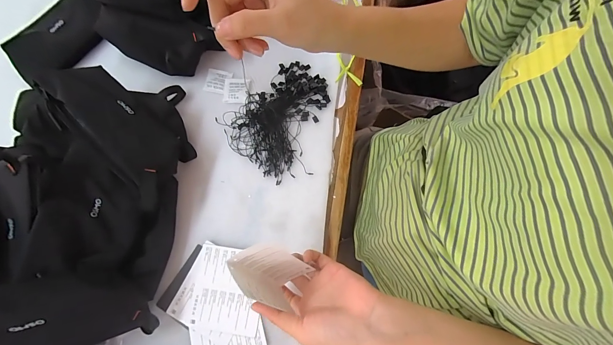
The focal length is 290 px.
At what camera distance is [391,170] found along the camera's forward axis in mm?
386

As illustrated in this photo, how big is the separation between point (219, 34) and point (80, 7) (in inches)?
16.89

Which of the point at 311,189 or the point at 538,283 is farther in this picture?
the point at 311,189

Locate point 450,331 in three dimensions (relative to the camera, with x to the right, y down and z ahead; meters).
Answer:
(0.127, 0.141, 0.255)

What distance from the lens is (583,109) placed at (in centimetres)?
18.1

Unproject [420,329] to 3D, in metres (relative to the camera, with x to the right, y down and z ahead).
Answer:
(0.100, 0.137, 0.251)

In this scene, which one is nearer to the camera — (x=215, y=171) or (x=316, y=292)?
(x=316, y=292)

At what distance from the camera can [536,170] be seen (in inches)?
8.10

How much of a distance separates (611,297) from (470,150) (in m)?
0.163

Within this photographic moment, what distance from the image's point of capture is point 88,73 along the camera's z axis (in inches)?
14.72

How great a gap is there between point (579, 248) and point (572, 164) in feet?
0.174

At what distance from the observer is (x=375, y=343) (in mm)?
245

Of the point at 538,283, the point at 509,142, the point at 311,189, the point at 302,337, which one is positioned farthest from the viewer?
the point at 311,189

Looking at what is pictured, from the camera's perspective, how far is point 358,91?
17.85 inches

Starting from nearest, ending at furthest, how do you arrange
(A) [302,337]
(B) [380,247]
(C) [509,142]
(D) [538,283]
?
(D) [538,283], (C) [509,142], (A) [302,337], (B) [380,247]

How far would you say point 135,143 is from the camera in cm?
35.6

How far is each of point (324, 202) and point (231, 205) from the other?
0.131 metres

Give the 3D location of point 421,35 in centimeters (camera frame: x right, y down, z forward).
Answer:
(12.4, -14.7, 30.9)

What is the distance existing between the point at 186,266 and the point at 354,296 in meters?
0.232

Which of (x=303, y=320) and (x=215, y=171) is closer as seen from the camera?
(x=303, y=320)

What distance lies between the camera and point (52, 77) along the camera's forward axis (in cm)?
35.0

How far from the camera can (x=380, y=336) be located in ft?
0.806

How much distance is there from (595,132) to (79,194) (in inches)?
19.34
